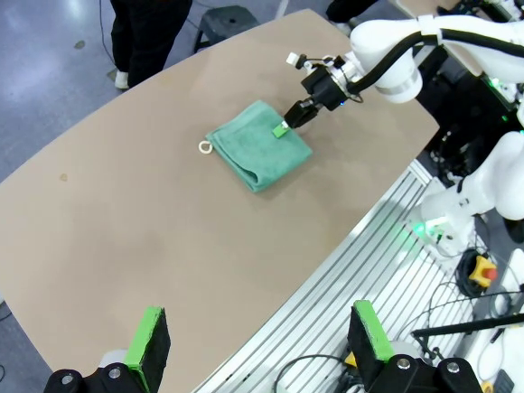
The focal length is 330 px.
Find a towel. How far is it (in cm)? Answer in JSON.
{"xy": [257, 147], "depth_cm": 71.3}
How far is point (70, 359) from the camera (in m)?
0.51
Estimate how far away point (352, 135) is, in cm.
80.6
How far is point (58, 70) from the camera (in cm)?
164.6
